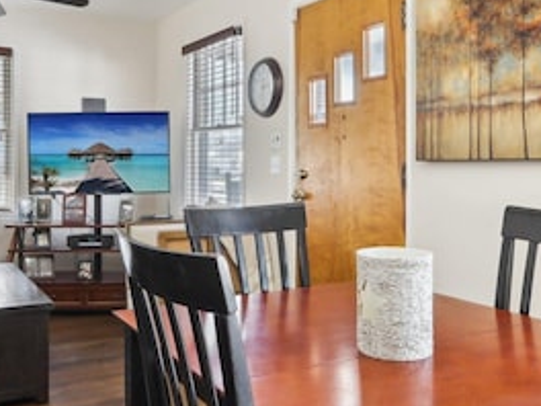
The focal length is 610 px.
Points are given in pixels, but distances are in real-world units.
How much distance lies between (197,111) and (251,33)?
3.43 feet

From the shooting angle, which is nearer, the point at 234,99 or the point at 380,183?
the point at 380,183

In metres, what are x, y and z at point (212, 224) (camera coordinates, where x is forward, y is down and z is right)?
(2.10, 0.07, -0.21)

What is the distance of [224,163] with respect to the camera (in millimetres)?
4628

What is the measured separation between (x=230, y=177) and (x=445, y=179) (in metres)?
2.09

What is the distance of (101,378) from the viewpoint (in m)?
3.36

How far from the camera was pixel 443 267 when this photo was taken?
9.15 feet

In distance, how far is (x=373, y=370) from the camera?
130 cm

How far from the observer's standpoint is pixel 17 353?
2921 millimetres

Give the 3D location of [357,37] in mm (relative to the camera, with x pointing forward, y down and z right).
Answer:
(3215, -891, 460)

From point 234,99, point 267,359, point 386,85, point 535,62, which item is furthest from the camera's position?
point 234,99

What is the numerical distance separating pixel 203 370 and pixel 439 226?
6.37 ft

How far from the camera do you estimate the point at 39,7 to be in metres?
5.12

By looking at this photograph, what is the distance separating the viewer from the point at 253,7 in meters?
4.17

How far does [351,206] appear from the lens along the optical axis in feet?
10.9

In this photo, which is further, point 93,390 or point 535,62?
point 93,390

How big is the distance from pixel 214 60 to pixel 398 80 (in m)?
2.10

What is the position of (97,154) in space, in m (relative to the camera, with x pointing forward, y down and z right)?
(5.02, -0.42, -1.47)

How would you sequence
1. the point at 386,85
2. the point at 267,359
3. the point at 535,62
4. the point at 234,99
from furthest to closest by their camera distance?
1. the point at 234,99
2. the point at 386,85
3. the point at 535,62
4. the point at 267,359

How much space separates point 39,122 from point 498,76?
3822 mm

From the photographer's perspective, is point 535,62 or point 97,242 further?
point 97,242

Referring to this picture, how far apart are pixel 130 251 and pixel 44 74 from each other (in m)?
4.58

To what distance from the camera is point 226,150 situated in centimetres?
460
